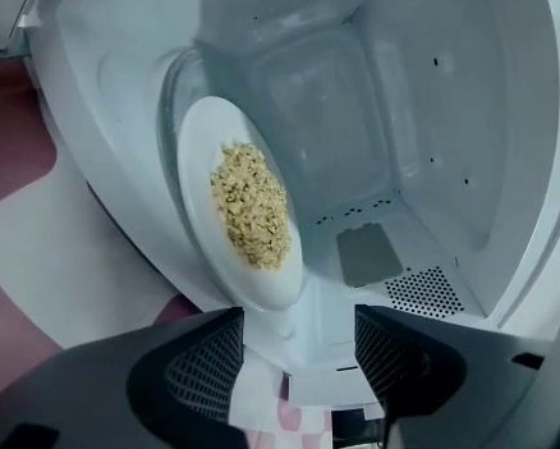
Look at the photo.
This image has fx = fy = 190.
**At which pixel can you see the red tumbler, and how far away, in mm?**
This photo doesn't show any red tumbler.

